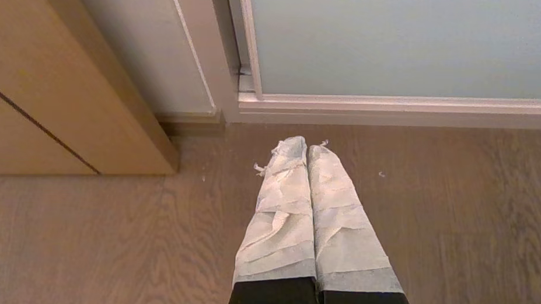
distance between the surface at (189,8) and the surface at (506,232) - 69 centimeters.
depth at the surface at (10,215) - 76 centimeters.
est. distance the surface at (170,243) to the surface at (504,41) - 68 centimeters.
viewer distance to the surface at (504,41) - 61 centimeters.
